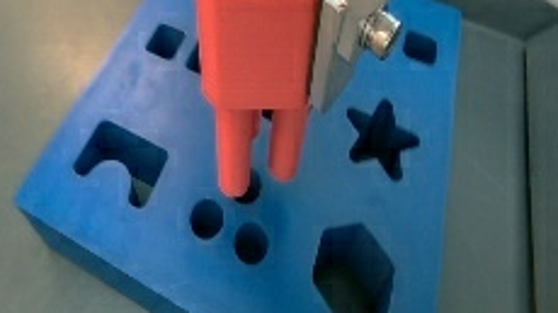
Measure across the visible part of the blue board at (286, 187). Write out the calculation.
Real size ≈ 23.1 cm
Edges: (55, 137), (441, 221)
Size in the image = sqrt((441 - 55)^2 + (221 - 137)^2) = 395 px
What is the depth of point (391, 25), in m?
0.110
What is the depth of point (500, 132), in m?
0.298
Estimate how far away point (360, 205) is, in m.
0.214
